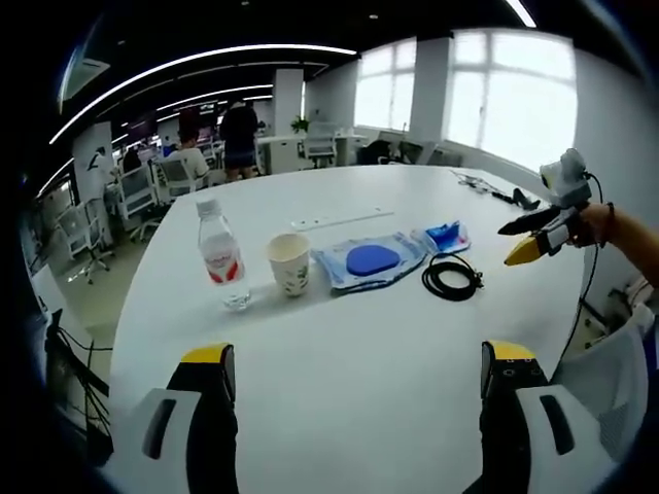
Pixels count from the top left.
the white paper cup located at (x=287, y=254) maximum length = 95 millimetres
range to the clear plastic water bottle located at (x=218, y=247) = 235 millimetres
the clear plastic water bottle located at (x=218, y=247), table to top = 166 millimetres
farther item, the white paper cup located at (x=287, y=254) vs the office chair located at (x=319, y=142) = The office chair
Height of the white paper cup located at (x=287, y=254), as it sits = 81 millimetres
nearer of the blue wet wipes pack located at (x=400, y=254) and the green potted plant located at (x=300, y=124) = The blue wet wipes pack
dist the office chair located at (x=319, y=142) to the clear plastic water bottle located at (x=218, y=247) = 3221 millimetres
